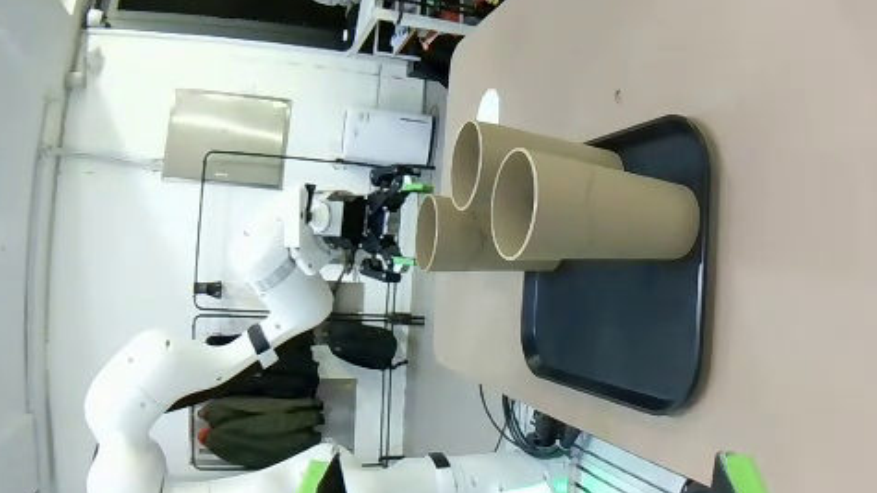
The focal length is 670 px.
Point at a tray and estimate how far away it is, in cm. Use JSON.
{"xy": [613, 329], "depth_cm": 65.8}
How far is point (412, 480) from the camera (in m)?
0.974
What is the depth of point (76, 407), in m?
3.647
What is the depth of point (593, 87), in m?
0.721
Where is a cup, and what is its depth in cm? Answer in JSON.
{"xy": [560, 209], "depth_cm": 47.9}
